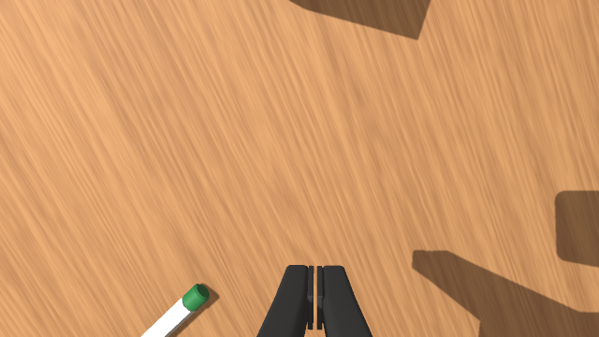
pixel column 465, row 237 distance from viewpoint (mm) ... 223
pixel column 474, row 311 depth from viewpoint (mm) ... 233
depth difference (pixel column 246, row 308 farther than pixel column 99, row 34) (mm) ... 33
